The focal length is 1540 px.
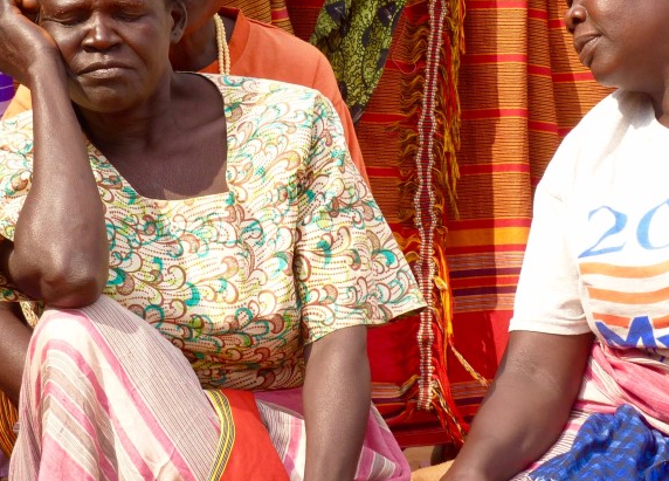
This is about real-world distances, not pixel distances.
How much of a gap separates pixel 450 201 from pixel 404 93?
0.33m

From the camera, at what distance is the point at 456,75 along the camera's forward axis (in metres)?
4.34

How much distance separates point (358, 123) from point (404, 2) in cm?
36

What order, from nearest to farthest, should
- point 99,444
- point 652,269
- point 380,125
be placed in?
point 99,444 < point 652,269 < point 380,125

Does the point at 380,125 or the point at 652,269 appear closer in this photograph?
the point at 652,269

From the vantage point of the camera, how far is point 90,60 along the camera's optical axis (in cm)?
289

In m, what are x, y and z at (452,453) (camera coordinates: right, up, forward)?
(0.34, -0.61, 4.45)

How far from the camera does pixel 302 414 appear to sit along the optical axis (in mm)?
2873

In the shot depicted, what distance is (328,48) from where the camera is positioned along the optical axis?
4.33 meters

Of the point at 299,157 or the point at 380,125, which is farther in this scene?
the point at 380,125

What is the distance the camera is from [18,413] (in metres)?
3.01

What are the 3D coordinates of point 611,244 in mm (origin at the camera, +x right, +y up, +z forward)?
(537, -7, 3029)

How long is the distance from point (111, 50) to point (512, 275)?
72.8 inches

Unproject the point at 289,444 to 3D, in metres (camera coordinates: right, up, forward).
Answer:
(-0.08, -0.36, 2.76)

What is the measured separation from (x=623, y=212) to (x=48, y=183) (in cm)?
112

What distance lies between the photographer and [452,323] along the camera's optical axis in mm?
4322

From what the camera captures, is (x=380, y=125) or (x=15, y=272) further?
(x=380, y=125)

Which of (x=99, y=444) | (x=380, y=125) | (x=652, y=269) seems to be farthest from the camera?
(x=380, y=125)

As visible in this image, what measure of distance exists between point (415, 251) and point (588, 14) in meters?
1.35

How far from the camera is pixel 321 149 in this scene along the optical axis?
2.98m

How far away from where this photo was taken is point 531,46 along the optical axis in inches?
174

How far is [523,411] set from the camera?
3.05m

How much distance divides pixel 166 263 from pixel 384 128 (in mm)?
1627
